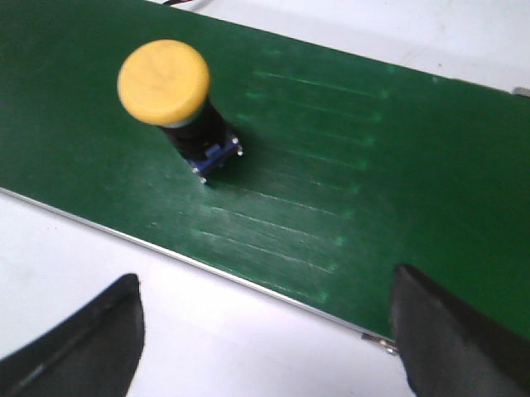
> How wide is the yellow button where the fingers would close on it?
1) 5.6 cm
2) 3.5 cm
2
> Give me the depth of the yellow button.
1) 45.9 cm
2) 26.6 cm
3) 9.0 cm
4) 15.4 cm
4
